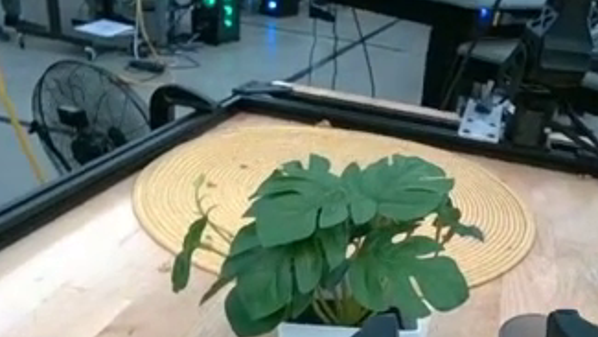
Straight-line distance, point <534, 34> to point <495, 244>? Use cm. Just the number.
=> 29.7
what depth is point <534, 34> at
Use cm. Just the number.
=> 66.4
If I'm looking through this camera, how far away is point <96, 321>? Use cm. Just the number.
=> 38.1
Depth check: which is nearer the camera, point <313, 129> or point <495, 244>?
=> point <495, 244>
